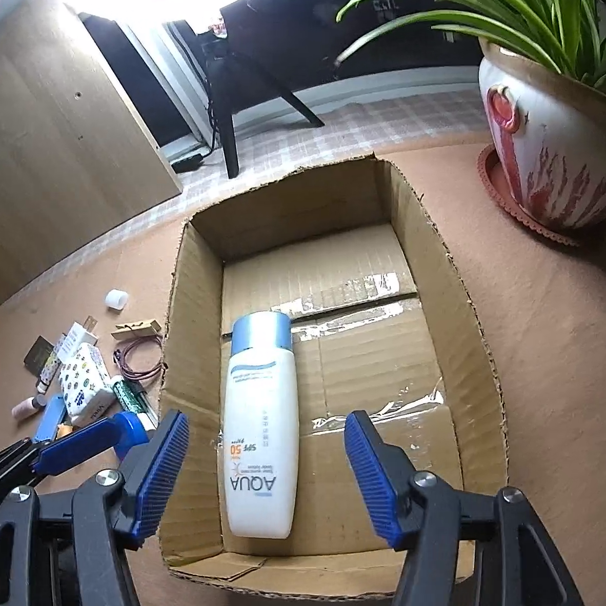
Input: What gripper opening do I need for the white AQUA bottle?
Output: 0.044 m.
Input: Where along the depth axis is the blue lid, counting from the camera?
Output: 0.208 m.
Input: How far away from the viewer does the cardboard box at (x=339, y=247) sit?
Output: 0.244 m.
